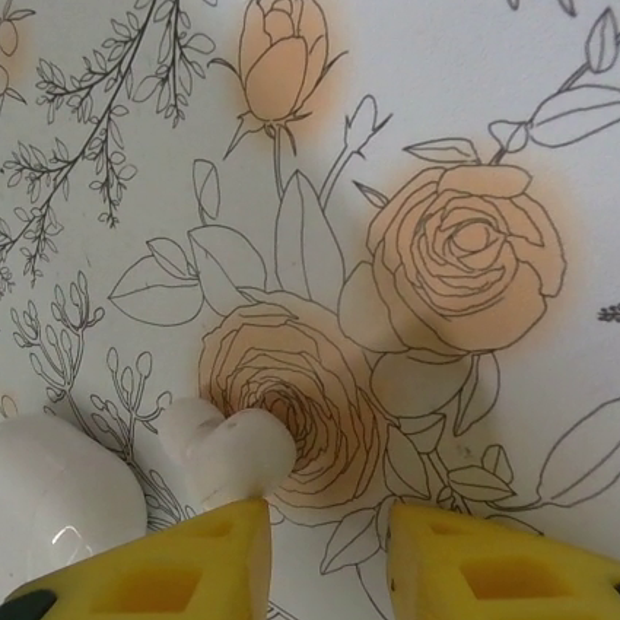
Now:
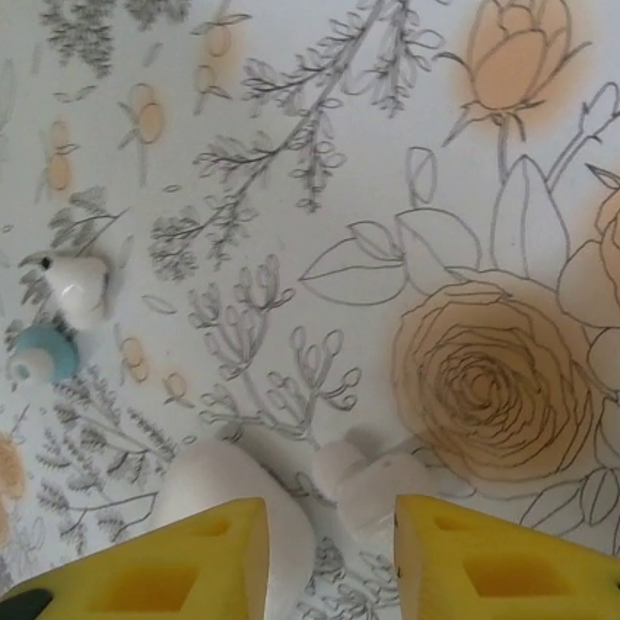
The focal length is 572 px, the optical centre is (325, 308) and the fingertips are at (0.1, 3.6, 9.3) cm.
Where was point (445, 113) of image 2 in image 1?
[223, 123]
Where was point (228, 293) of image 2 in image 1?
[45, 312]
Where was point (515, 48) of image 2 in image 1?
[280, 56]
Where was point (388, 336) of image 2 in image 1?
[192, 358]
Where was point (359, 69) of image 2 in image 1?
[141, 74]
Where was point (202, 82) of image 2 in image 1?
out of view
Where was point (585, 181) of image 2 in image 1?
[354, 199]
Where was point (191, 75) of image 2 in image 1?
out of view
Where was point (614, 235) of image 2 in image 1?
[384, 256]
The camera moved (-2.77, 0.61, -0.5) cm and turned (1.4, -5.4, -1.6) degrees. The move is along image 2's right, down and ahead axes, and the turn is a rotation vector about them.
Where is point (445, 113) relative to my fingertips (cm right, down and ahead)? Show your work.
Same point in image 1: (223, 123)
Lens distortion: small
Corrected for the turn = (223, 123) rotated by (-1.4, 5.4, 1.6) degrees = (283, 138)
Parallax in x = 283 - 445 = -162 px
Pixels from centre = 283 - 325 = -42 px
Depth = (focal length · move right - pixels from centre · move ahead) / parallax = (572 · (-2.77) - (-42) · (-0.5)) / (-162) = (-1584.44 - 21) / (-162) = -1605.44 / (-162) = 9.9 cm
Right of the camera = (x - centre x) · depth / focal length = (445 - 325) · 9.9 / 572 = 2.1 cm
Down from the camera = (y - centre y) · depth / focal length = (113 - 308) · 9.9 / 572 = -3.4 cm
From the fingertips = (right, down, depth) - fingertips = (2.1, -3.4, 9.9) - (0.1, 3.6, 9.3) = (2.0, -7.0, 0.6) cm
Between the fingers? no
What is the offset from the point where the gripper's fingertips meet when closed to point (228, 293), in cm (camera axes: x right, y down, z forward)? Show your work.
Same point in image 1: (45, 312)
Lens distortion: small
Corrected for the turn = (45, 312) rotated by (-1.4, 5.4, 1.6) degrees = (109, 319)
Parallax in x = 109 - 228 = -119 px
Pixels from centre = 109 - 325 = -216 px
Depth = (focal length · move right - pixels from centre · move ahead) / parallax = (572 · (-2.77) - (-216) · (-0.5)) / (-119) = (-1584.44 - 108) / (-119) = -1692.44 / (-119) = 14.2 cm
Right of the camera = (x - centre x) · depth / focal length = (228 - 325) · 14.2 / 572 = -2.4 cm
Down from the camera = (y - centre y) · depth / focal length = (293 - 308) · 14.2 / 572 = -0.4 cm
From the fingertips = (right, down, depth) - fingertips = (-2.4, -0.4, 14.2) - (0.1, 3.6, 9.3) = (-2.5, -4.0, 4.9) cm
Between the fingers? no
